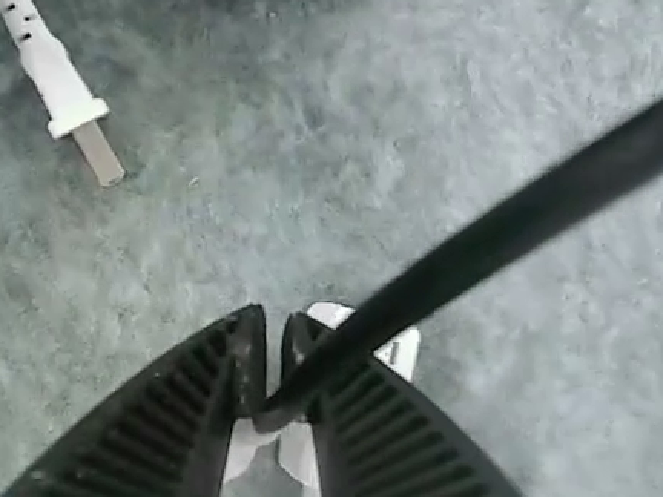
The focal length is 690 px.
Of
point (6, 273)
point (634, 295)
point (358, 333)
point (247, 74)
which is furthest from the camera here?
point (634, 295)

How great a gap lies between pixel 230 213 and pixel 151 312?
0.035 meters

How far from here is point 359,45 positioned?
0.210 metres

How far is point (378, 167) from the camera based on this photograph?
8.43 inches

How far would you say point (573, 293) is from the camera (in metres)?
0.245

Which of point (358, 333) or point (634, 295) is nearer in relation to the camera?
point (358, 333)

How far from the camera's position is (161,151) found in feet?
0.622

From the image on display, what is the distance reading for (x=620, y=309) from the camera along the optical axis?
253mm

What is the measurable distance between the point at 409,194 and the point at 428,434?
0.128 metres

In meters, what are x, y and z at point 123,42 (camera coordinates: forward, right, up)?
(0.184, -0.056, 0.056)

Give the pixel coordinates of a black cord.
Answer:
(557, 180)

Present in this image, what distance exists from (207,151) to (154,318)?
49 millimetres

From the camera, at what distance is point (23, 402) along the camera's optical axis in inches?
7.09

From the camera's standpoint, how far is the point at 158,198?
19.0 cm

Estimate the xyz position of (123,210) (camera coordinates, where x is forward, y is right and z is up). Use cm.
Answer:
(18.7, -5.6, 1.0)

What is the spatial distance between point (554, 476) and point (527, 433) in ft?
0.066

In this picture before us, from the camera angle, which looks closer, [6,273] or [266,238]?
[6,273]

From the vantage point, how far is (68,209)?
0.182 metres
